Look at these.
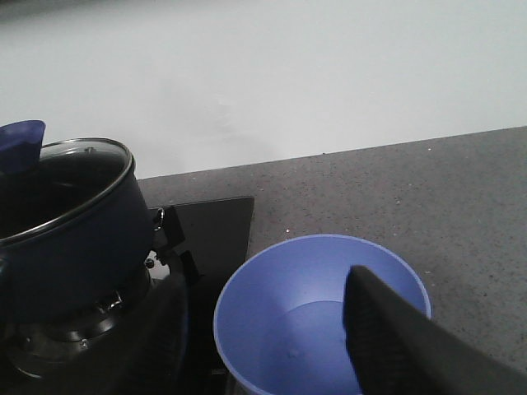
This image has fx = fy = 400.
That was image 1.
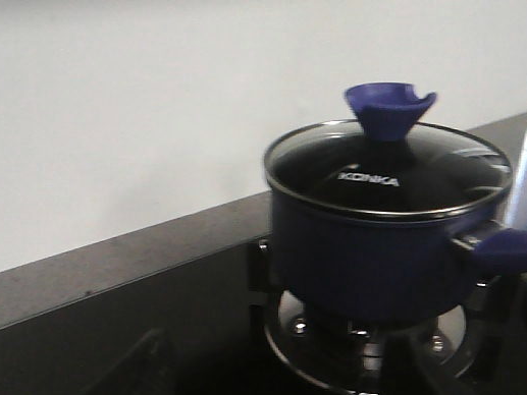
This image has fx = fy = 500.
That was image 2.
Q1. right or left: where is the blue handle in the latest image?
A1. right

